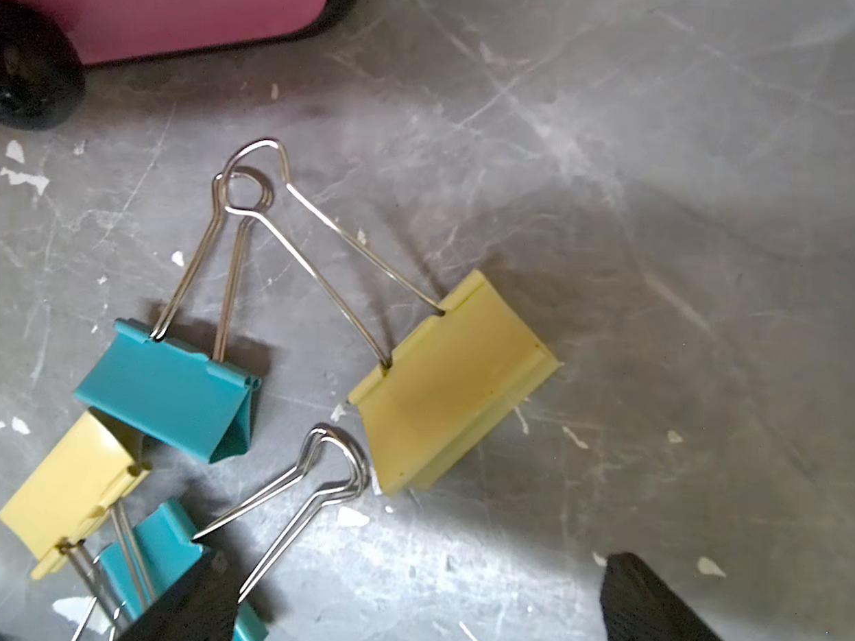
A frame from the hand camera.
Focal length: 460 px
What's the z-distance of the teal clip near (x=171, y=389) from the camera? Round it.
14 cm.
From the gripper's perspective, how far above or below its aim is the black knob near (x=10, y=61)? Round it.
Up 9 cm.
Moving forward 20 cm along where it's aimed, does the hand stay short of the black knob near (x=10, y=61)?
No.
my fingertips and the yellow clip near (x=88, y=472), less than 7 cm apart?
No.
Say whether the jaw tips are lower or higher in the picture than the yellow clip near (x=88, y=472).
Lower.
